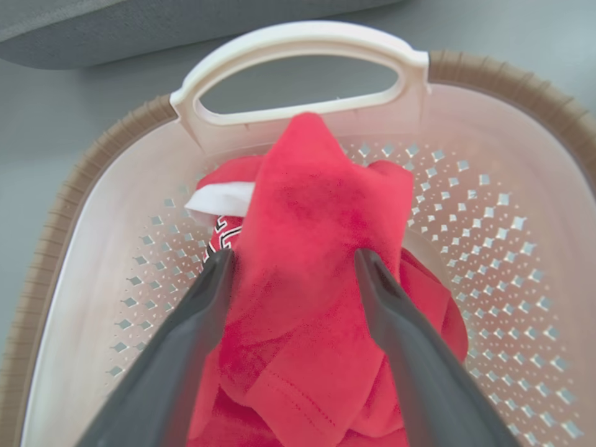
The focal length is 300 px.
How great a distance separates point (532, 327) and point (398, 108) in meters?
0.117

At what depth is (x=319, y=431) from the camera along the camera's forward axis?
11.3 centimetres

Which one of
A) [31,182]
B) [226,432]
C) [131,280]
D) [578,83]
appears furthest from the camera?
[31,182]

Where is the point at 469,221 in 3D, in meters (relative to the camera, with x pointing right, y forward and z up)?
(0.095, 0.165, 0.001)

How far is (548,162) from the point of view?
0.357 ft

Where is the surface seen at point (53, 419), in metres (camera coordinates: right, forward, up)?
(-0.104, 0.120, -0.084)

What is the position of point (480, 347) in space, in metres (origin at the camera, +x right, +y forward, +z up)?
(0.108, 0.170, -0.073)

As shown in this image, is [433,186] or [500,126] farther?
[433,186]

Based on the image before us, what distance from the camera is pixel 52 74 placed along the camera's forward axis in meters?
0.426

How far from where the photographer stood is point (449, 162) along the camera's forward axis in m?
0.150

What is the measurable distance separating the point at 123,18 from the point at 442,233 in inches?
12.73

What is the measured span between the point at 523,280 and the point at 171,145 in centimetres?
18.4

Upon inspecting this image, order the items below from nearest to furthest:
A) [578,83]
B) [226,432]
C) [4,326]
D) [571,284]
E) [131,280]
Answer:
1. [571,284]
2. [226,432]
3. [131,280]
4. [578,83]
5. [4,326]

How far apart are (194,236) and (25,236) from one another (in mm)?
280

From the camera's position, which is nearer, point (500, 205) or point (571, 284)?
point (571, 284)

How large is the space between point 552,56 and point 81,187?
0.376 meters

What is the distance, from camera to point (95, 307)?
0.474 feet

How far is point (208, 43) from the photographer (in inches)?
14.77

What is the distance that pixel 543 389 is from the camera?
12.1 cm

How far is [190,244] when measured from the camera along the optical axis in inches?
8.03

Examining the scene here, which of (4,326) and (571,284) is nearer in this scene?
(571,284)

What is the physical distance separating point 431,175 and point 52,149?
1.463ft

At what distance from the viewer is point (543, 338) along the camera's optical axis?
12.1 centimetres
